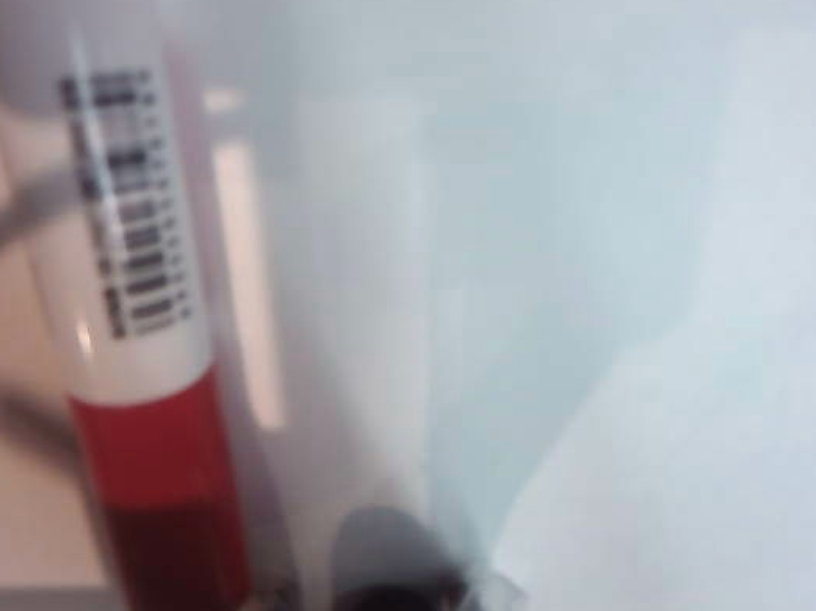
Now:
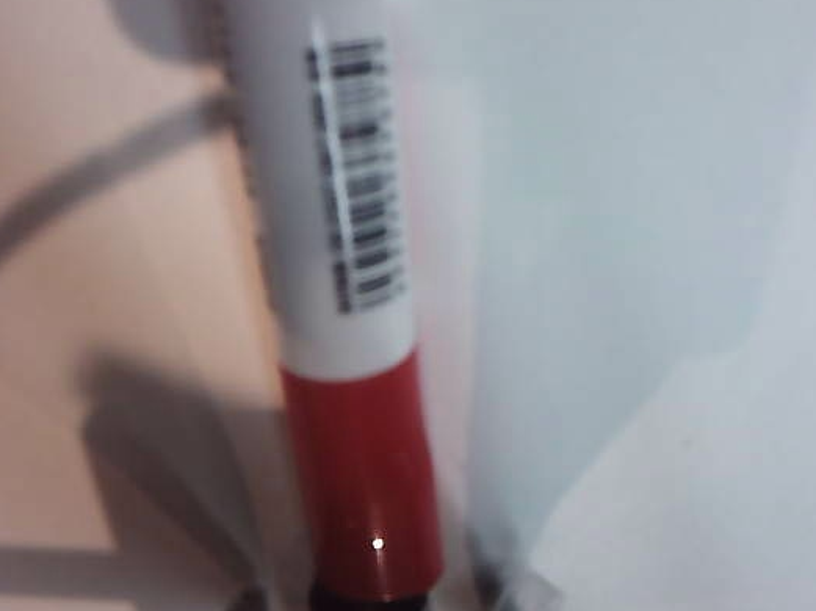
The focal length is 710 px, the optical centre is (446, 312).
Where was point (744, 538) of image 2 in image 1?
[554, 549]
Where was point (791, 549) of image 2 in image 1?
[598, 558]
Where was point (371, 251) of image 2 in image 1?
[146, 277]
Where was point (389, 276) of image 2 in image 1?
[169, 301]
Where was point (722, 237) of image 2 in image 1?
[506, 265]
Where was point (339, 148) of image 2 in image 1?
[106, 175]
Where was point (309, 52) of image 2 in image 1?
[64, 82]
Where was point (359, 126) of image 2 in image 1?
[129, 153]
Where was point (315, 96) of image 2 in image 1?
[73, 125]
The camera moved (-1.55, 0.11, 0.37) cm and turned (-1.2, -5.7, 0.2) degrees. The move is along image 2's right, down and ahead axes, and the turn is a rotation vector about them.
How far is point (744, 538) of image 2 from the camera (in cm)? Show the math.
Same point in image 1: (554, 549)
Lens distortion: small
Corrected for the turn = (554, 549) rotated by (1.2, 5.7, -0.2) degrees = (627, 537)
Disparity in x = 627 - 744 = -117 px
Pixels from centre = 627 - 446 = 181 px
Depth = (focal length * move right - pixels from centre * move ahead) / disparity = (710 * (-1.55) - 181 * 0.37) / (-117) = (-1100.5 - 66.97) / (-117) = -1167.47 / (-117) = 10.0 cm
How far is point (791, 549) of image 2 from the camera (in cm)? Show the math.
Same point in image 1: (598, 558)
Lens distortion: small
Corrected for the turn = (598, 558) rotated by (1.2, 5.7, -0.2) degrees = (673, 547)
Disparity in x = 673 - 791 = -118 px
Pixels from centre = 673 - 446 = 227 px
Depth = (focal length * move right - pixels from centre * move ahead) / disparity = (710 * (-1.55) - 227 * 0.37) / (-118) = (-1100.5 - 83.99) / (-118) = -1184.49 / (-118) = 10.0 cm
